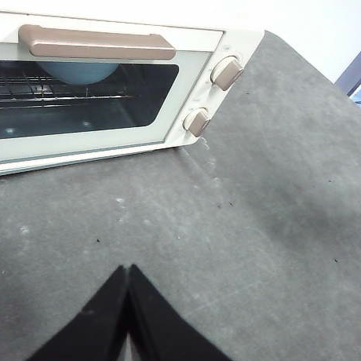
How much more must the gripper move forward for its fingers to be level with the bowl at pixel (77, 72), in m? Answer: 0.247
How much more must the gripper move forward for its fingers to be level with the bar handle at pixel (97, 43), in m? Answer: 0.198
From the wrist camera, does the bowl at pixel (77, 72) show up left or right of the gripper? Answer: left
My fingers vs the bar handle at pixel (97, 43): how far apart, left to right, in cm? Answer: 2.6 left
